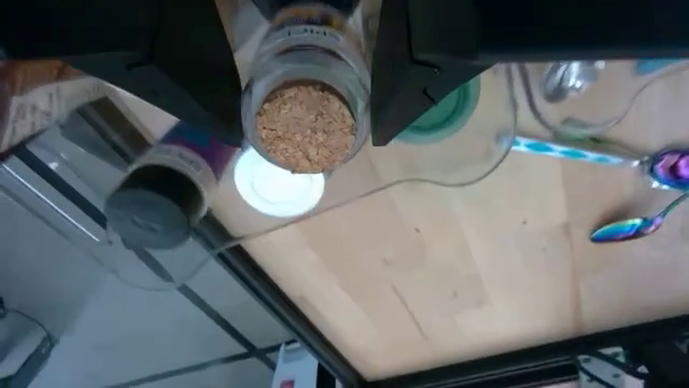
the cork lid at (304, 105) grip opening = 2.8 cm.
